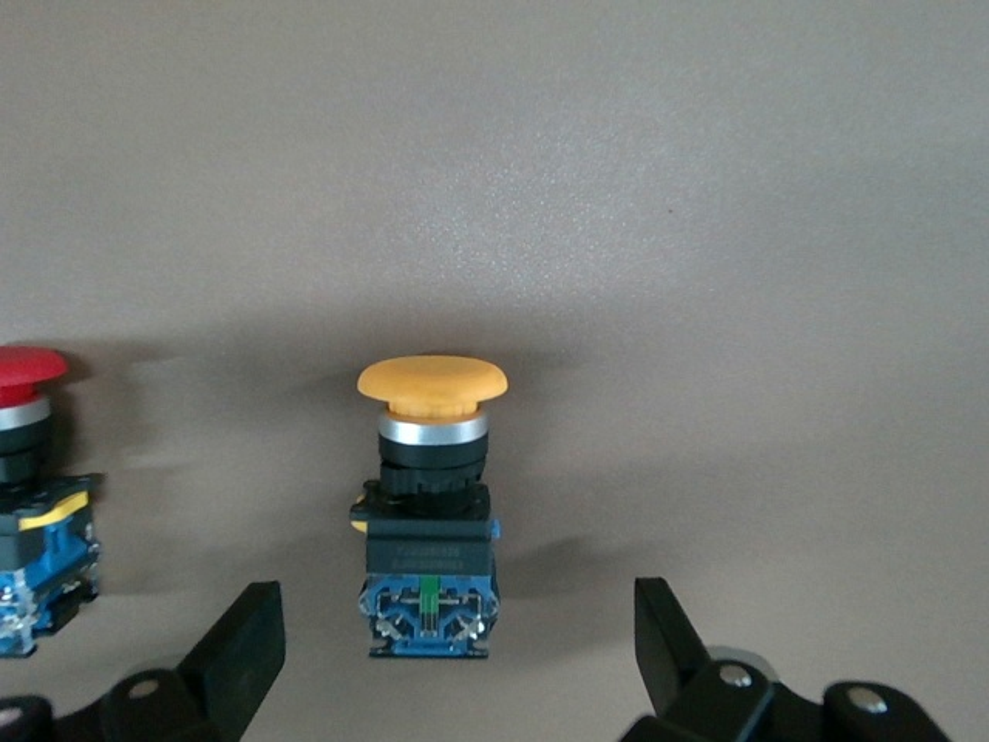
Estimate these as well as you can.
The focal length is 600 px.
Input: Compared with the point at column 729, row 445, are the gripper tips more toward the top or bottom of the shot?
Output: bottom
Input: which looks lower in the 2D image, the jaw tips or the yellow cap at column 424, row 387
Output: the jaw tips
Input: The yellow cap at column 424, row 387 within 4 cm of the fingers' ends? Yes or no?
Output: no
